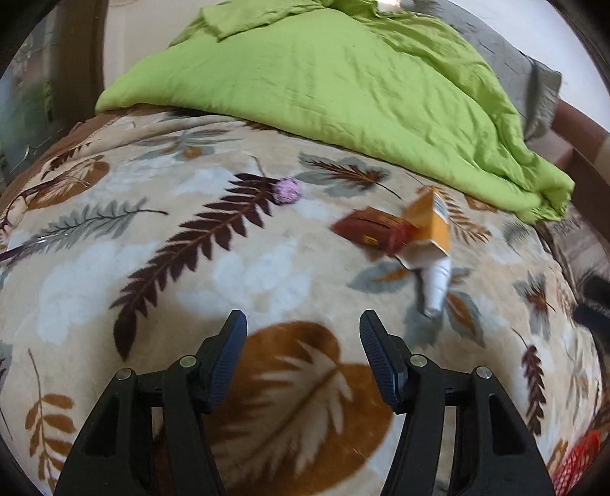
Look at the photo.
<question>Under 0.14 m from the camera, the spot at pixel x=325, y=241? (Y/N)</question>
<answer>N</answer>
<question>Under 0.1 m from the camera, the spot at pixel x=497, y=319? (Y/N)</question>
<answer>N</answer>
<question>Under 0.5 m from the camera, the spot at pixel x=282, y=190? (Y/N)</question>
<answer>Y</answer>
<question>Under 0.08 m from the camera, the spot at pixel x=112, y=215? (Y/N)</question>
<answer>N</answer>
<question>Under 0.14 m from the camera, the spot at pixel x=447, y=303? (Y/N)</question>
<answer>N</answer>
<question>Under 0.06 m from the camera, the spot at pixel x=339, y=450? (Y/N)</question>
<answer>N</answer>
